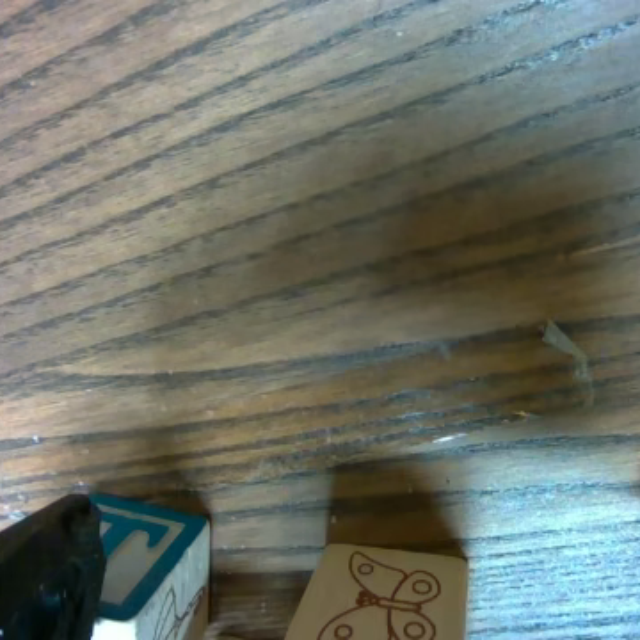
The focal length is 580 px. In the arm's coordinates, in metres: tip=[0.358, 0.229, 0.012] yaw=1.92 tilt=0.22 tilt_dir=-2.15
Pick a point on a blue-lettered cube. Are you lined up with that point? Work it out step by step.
Blue-lettered cube: pixel (155, 539)
Spot straight below the gripper: (408, 473)
Offset right in the picture ≈ -0.048 m
Offset up in the picture ≈ -0.012 m
Picture right, in the arm's axes = (cos(yaw), sin(yaw)) = (cos(1.92), sin(1.92)) = (-0.342, 0.940)
Picture up, in the arm's axes = (-sin(yaw), cos(yaw)) = (-0.940, -0.342)
Move = offset right × picture right + offset up × picture up = -0.048 × (-0.342, 0.940) + (-0.012) × (-0.940, -0.342) = (0.028, -0.041) m
New position = tip + move = (0.358, 0.229) + (0.028, -0.041) = (0.386, 0.188) m
Distance to move = √(0.028² + (-0.041)²) = 0.050 m
Lined up (within 0.02 m)? 0.050 ≥ 0.02, so no
